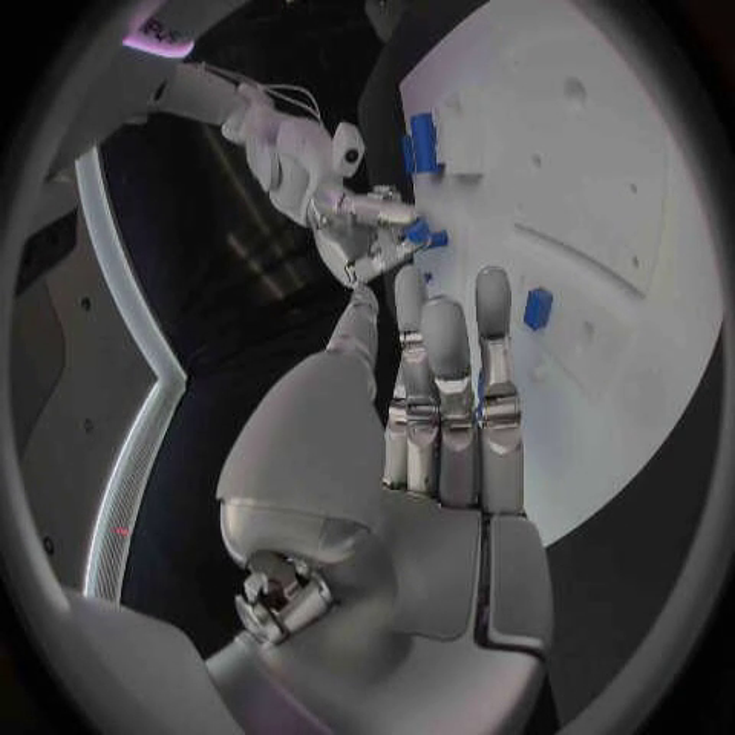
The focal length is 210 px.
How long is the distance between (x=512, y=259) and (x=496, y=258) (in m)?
0.021

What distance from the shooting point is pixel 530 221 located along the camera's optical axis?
10.7cm

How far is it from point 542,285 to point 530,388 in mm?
78

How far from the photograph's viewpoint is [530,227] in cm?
10.9

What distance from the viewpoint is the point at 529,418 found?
166mm

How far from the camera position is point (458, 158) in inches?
5.74

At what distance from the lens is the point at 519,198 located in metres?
0.110

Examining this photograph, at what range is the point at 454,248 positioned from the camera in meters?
0.226

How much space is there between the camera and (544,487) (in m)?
0.148

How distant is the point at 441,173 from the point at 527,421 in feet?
0.798

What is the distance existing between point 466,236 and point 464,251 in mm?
15

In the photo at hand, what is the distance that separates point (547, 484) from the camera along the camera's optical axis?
0.474 ft

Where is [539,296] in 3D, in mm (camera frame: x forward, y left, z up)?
(108, -113, 38)

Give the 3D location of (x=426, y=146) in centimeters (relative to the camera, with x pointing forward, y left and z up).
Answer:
(17.4, -6.2, 19.5)

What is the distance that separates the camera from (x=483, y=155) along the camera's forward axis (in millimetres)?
129

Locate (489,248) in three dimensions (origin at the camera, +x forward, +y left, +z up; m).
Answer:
(0.166, -0.113, 0.091)

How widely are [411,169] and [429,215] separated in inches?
2.47

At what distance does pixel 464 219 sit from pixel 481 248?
3.6 centimetres
